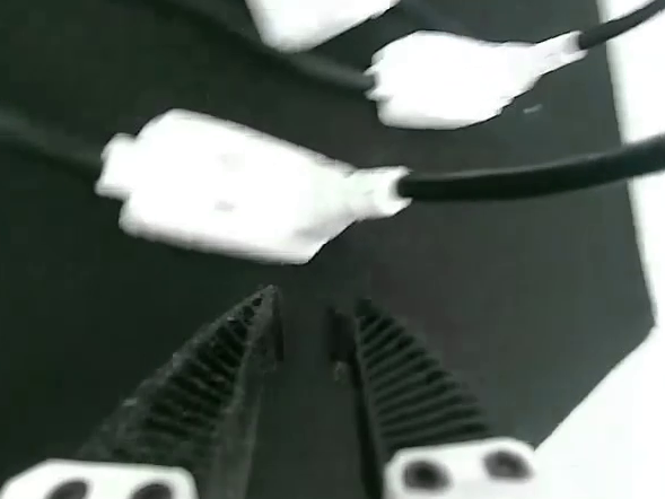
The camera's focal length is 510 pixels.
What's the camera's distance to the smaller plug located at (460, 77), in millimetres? 189 mm
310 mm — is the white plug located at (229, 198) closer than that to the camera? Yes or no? yes
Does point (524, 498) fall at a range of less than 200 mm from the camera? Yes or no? yes
